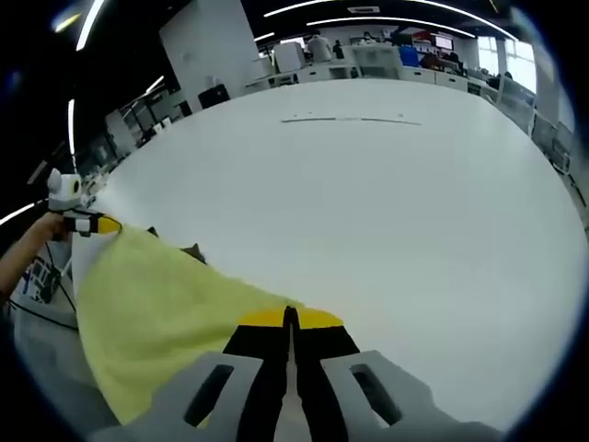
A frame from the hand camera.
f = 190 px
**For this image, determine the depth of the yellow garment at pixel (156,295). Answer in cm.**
15.6 cm

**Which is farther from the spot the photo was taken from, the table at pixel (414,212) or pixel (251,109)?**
Pixel (251,109)

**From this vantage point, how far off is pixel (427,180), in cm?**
17.3 cm

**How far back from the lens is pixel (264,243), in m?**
0.173 m

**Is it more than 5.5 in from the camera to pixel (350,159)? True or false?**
True

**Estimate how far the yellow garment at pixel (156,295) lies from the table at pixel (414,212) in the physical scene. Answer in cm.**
26.6 cm

